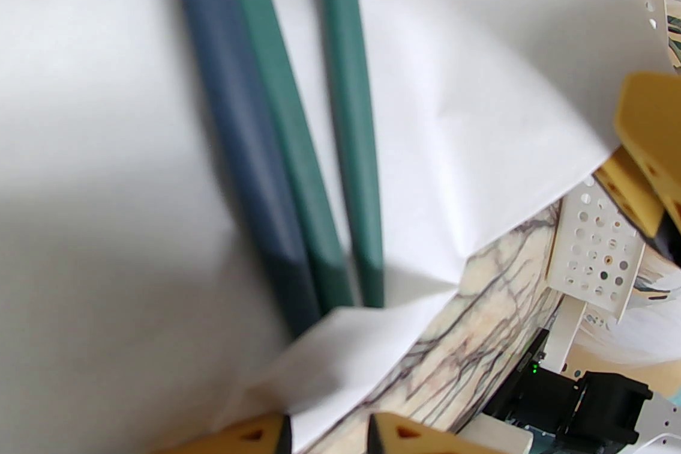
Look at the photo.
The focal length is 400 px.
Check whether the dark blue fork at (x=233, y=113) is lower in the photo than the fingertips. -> no
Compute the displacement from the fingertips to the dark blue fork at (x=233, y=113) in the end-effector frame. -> 0 in left; 3 in up; 0 in back
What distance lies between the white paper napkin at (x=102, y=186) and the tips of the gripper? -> 3 in
